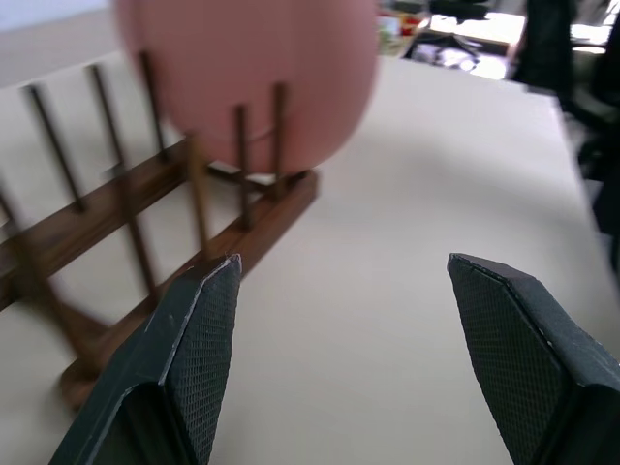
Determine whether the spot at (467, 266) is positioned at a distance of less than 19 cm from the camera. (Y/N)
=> Y
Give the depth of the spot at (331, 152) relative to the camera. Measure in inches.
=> about 10.0 in
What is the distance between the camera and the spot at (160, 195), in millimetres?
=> about 280 mm
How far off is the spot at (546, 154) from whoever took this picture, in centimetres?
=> about 38.8 cm
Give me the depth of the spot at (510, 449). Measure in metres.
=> about 0.073 m
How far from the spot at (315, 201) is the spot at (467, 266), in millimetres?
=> about 204 mm
